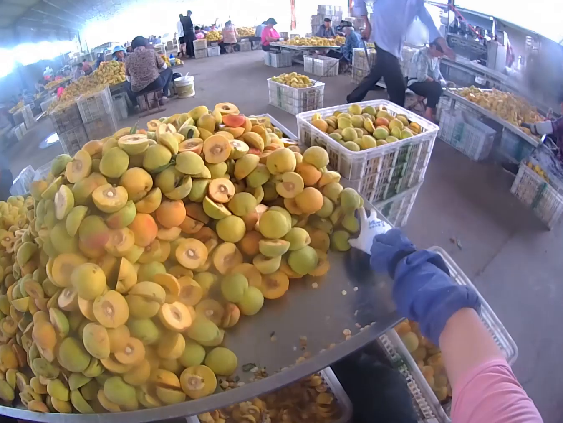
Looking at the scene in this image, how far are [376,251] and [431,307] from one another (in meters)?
0.181

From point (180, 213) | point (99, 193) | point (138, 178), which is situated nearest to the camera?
point (99, 193)

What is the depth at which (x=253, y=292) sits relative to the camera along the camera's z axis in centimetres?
49.3

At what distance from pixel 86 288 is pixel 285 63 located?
504.0cm

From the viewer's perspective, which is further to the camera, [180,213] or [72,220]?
[180,213]

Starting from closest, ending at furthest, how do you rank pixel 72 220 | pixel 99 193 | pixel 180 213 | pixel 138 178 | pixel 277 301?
1. pixel 72 220
2. pixel 99 193
3. pixel 138 178
4. pixel 180 213
5. pixel 277 301

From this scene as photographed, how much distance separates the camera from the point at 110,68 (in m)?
2.604

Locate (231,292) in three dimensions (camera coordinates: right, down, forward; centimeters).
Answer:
(-9.7, 16.0, 48.7)

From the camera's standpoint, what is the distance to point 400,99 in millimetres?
1690

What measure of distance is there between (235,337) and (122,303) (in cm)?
24.0

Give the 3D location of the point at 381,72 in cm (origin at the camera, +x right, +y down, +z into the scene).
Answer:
(79.2, -106.1, 166.8)

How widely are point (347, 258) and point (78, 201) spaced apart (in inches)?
24.81

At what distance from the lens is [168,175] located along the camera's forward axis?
1.515ft

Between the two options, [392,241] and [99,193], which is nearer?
[99,193]

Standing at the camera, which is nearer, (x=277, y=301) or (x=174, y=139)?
(x=174, y=139)

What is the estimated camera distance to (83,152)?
39.5 centimetres

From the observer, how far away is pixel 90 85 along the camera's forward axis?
246.3cm

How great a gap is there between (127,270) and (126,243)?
0.160 ft

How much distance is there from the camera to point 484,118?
1665 mm

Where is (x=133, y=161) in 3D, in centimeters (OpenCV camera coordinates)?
(-30.8, -10.3, 46.7)

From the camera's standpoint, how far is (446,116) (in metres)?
1.897

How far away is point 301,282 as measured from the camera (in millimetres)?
596

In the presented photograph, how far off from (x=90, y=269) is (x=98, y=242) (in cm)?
5.6
